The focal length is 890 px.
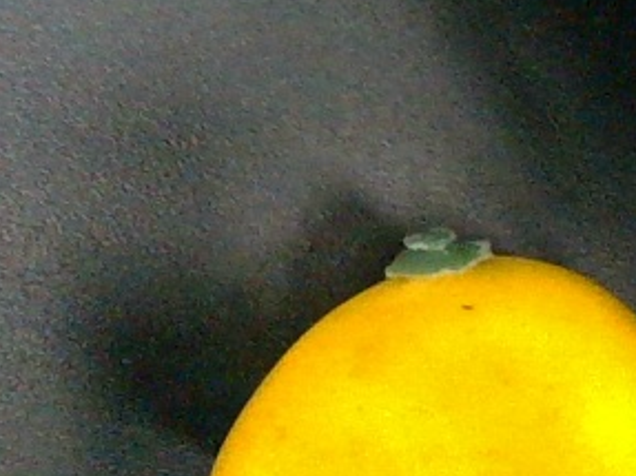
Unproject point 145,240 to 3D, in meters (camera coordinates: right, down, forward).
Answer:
(-0.020, 0.000, 0.106)

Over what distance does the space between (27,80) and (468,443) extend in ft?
0.209

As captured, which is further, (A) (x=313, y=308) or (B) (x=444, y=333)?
(A) (x=313, y=308)

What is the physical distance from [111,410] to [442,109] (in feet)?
0.177

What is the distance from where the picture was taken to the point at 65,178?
0.104 metres

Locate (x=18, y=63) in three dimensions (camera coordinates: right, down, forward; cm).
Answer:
(-3.3, -1.9, 10.2)

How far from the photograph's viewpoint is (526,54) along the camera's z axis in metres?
0.107

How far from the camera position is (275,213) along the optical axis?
107 mm

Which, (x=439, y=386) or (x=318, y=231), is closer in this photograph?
(x=439, y=386)

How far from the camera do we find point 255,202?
0.349 feet

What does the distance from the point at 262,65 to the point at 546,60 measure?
3.4 centimetres

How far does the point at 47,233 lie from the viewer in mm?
105

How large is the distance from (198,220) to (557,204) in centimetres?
4.4

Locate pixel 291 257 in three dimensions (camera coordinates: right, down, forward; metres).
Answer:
(-0.003, 0.002, 0.108)

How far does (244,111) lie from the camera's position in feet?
0.344

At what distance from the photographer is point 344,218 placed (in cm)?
10.8

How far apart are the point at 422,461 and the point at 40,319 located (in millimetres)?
54

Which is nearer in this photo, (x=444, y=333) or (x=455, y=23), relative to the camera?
(x=444, y=333)

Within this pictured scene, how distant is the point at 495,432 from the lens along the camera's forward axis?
2.88 inches

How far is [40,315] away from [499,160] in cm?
5.8

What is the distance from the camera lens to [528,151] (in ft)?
0.356
